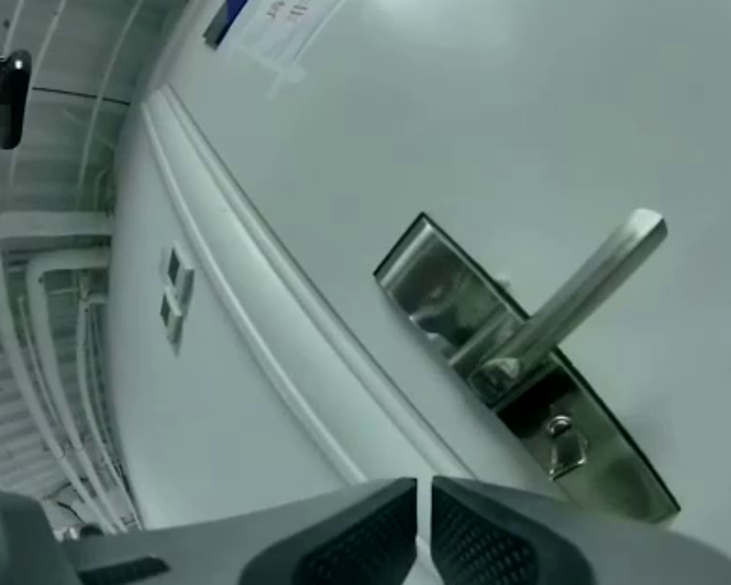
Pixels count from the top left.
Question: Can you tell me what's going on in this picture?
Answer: A gripper is in front of a pale door with a shiny metal handle, with a wall and white pipes off to the left.

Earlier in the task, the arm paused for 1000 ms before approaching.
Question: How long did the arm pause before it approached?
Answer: It paused for 1000 ms.

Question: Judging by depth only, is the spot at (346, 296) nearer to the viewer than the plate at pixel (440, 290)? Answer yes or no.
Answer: No.

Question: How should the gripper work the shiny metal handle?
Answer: Grip the bar firmly near its free end and turn it gently about its pivot without forcing it.

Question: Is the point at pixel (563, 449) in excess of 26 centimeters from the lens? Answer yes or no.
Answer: No.

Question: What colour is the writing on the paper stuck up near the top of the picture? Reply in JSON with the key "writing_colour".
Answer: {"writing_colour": "red"}

